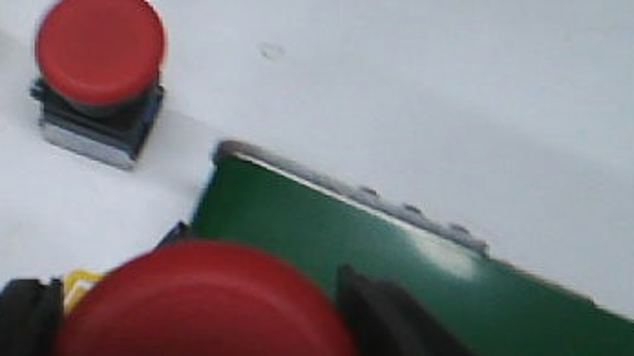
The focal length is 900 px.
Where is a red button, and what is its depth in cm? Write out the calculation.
Pixel: (103, 37)
Edge pixels: (40, 31), (159, 60)
Size in the image = √((159 - 40)² + (60 - 31)²) = 122 px
Actual size ≈ 3.5 cm
Depth = focal length · actual size / size in the image = 900 · 3.5 / 122 = 25.8 cm
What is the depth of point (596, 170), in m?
0.338
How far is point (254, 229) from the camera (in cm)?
24.9
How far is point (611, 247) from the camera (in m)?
0.328
